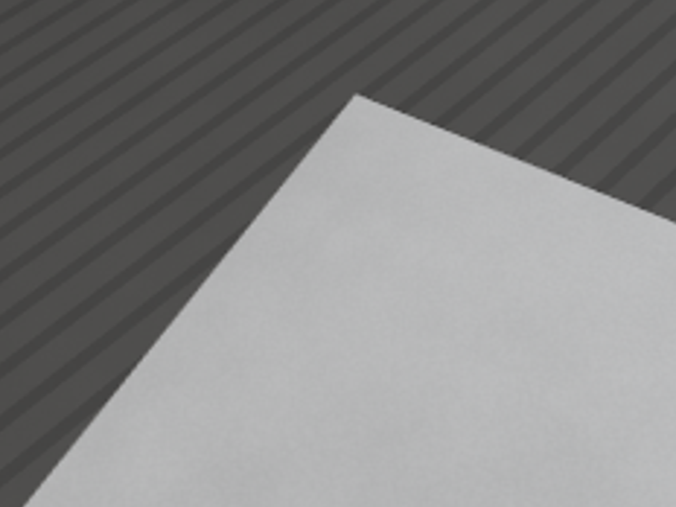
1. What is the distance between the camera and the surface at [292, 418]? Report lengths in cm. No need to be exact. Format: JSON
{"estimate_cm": 16}
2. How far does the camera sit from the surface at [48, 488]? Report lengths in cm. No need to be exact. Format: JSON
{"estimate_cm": 16}
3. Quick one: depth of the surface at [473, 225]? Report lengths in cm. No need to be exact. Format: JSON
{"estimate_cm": 17}
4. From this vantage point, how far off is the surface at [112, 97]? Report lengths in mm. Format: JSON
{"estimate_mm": 281}
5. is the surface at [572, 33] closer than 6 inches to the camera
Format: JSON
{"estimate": false}
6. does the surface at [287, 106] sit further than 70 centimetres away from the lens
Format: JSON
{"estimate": false}
